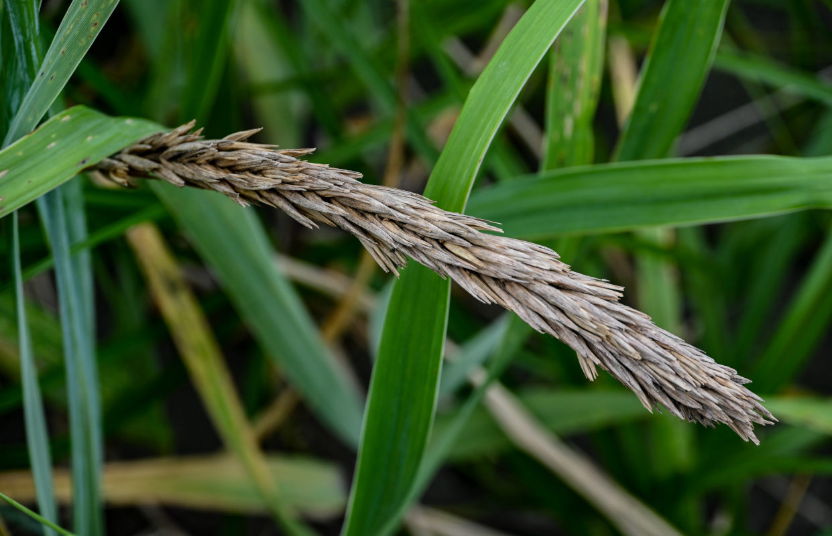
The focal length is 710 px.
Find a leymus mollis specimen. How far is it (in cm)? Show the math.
Pixel: (459, 261)
Opposite edges: (150, 137), (769, 415)
Size in pixels = √((769 - 150)² + (415 - 137)²) = 679 px
Actual size ≈ 15.5 cm
Distance = focal length × actual size / size in pixels = 710 × 15.5 / 679 = 16.2 cm
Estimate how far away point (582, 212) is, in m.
0.241
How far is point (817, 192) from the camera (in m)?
0.216
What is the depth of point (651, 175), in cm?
23.0
